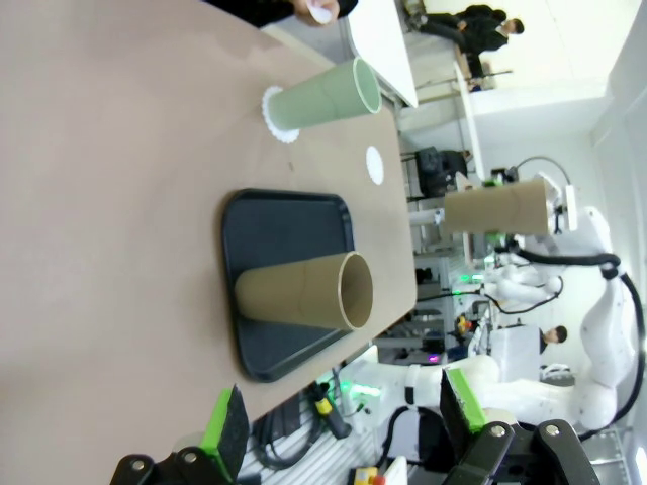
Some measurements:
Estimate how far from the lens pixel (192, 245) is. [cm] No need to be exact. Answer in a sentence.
The depth of pixel (192, 245) is 41 cm.
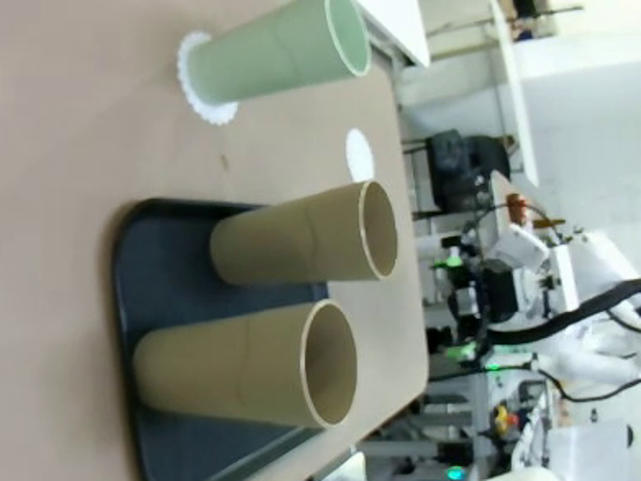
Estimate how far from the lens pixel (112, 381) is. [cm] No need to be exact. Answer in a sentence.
The depth of pixel (112, 381) is 42 cm.
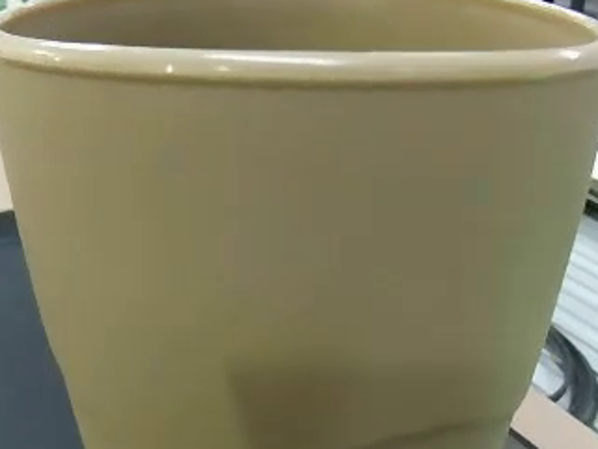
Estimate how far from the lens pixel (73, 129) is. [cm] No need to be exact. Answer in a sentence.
The depth of pixel (73, 129) is 6 cm.
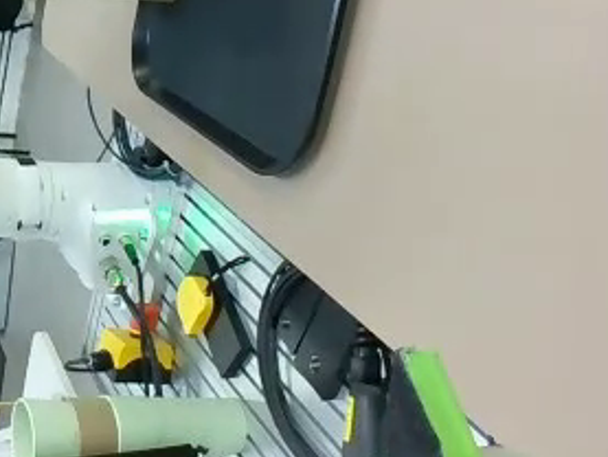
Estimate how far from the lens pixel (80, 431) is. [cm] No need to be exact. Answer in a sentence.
The depth of pixel (80, 431) is 76 cm.
